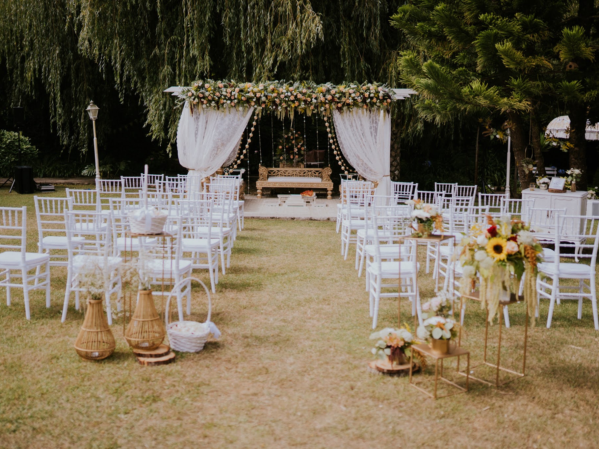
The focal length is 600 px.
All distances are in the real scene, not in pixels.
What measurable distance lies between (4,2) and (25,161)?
11.6 feet

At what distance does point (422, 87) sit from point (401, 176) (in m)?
8.99

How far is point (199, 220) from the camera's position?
644 centimetres

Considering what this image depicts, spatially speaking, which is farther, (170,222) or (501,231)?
(170,222)

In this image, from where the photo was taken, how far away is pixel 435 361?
3.90m

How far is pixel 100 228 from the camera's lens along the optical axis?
5.47 m

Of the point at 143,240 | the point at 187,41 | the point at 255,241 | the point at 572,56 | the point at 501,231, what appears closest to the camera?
the point at 501,231

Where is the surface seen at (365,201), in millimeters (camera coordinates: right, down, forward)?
(696, -239, 6360)

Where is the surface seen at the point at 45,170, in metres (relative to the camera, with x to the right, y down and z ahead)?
(-7.11, -1.51, 16.77)

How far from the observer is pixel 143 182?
8.46m

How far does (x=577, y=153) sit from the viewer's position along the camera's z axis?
8001 millimetres

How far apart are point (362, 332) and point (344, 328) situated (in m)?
0.15

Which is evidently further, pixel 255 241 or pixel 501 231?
pixel 255 241

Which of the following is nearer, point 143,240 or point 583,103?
point 143,240

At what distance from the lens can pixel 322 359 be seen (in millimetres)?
3875

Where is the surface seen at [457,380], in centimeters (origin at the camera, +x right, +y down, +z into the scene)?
(93, 92, 356)

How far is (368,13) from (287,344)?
29.6 feet

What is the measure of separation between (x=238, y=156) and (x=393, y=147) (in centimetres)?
529

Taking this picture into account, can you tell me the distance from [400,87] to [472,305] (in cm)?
793

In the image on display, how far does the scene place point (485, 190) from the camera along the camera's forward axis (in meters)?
14.4

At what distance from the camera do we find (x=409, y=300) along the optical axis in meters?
5.32

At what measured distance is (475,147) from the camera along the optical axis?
16.2 m

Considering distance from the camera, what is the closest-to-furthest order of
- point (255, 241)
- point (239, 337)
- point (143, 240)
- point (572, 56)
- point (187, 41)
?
point (239, 337), point (143, 240), point (572, 56), point (255, 241), point (187, 41)
